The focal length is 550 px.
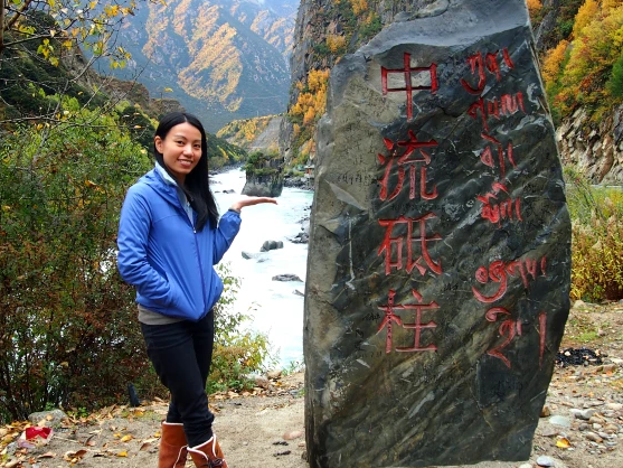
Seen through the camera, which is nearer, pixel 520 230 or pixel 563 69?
pixel 520 230

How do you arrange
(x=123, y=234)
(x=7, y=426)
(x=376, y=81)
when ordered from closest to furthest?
(x=123, y=234), (x=376, y=81), (x=7, y=426)

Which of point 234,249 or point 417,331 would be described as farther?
point 234,249

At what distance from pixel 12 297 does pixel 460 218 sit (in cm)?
342

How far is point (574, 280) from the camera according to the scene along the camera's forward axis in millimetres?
7078

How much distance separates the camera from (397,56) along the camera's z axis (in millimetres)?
2980

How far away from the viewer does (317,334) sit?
118 inches

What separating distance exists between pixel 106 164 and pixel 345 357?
313cm

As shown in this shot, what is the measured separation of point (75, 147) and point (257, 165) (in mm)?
39863

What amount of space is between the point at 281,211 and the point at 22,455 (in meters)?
28.6

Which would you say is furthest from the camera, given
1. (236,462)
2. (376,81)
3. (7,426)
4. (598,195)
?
(598,195)

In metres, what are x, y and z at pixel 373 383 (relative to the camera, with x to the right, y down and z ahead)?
(0.34, 0.83, 3.08)

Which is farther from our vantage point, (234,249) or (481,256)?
(234,249)

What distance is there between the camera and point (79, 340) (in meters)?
4.75

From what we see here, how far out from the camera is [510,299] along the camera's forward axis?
311cm

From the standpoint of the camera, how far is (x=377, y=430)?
3.14 meters

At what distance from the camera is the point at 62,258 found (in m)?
4.59

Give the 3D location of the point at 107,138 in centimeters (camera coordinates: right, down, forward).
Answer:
(-190, -89, 511)

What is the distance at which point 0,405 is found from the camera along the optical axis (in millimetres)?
4596

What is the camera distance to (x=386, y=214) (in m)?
2.98

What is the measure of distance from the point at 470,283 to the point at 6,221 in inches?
139

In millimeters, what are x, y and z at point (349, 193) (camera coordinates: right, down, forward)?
(206, -221, 2963)

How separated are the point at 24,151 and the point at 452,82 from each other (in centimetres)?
358
